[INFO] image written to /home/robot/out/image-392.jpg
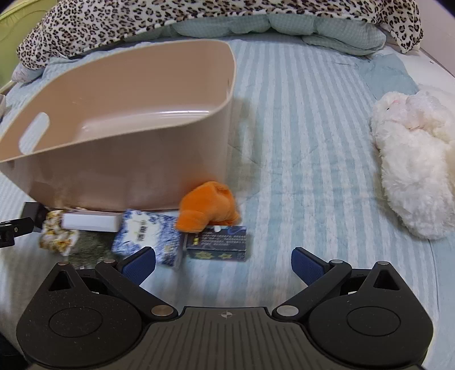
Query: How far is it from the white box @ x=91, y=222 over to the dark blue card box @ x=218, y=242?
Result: About 11.8 cm apart.
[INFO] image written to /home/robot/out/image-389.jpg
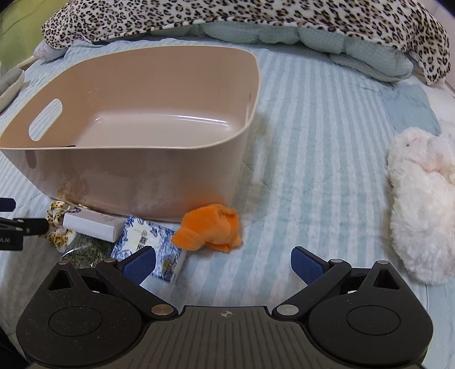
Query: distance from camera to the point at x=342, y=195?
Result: The camera is 22.9 cm from the point at x=342, y=195.
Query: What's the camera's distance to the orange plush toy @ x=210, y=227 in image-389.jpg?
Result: Roughly 16.1 cm.
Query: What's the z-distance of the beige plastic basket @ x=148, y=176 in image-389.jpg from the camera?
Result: The camera is 13.4 cm from the beige plastic basket @ x=148, y=176 in image-389.jpg.
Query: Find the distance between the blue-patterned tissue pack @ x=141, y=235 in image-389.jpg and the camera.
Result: It's roughly 17.8 cm from the lens.
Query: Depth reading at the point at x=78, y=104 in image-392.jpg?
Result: It's roughly 27.1 cm from the lens.
